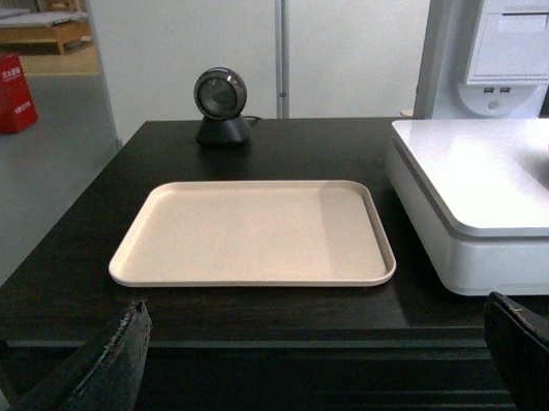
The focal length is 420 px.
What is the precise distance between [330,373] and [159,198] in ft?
1.102

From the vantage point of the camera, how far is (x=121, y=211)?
55.8 cm

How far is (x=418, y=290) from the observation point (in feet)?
1.324

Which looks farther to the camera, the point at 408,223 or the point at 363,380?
the point at 408,223

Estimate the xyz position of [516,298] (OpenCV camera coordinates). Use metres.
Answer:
(0.227, 0.088, 0.382)

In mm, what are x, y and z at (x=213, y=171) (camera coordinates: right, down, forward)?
(-96, -53, 655)

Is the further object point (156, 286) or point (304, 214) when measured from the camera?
point (304, 214)

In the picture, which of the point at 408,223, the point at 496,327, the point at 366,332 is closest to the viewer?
the point at 496,327

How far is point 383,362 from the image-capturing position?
14.54 inches

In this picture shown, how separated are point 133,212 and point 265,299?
249mm

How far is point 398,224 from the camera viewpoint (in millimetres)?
503

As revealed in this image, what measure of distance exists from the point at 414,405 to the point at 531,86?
50.1cm

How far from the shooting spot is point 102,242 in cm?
49.4

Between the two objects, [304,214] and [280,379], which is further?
[304,214]

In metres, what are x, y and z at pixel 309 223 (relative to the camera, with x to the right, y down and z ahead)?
(0.044, 0.022, 0.512)

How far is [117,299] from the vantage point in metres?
0.408

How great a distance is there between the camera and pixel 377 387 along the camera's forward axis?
38.3 centimetres

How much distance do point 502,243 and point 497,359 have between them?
0.296 metres

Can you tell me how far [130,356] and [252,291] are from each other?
340mm

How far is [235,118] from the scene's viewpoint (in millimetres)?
743

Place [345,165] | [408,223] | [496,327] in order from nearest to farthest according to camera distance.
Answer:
[496,327] → [408,223] → [345,165]

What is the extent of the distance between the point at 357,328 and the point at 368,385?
6.2 cm

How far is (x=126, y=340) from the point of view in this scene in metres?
0.086
